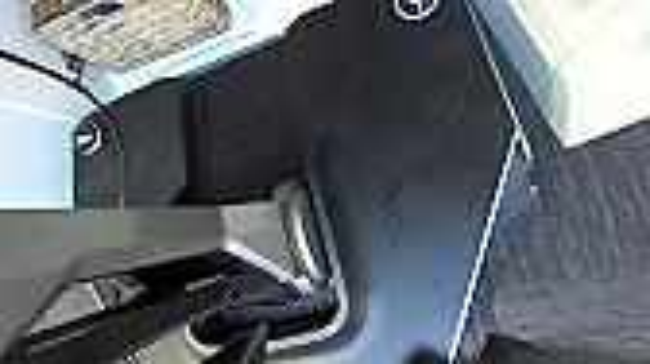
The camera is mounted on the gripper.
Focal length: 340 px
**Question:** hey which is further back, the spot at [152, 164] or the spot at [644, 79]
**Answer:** Probably the spot at [152, 164].

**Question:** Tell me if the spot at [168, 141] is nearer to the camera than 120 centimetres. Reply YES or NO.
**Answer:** YES

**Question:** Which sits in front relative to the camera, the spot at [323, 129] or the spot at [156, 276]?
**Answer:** It's the spot at [156, 276].

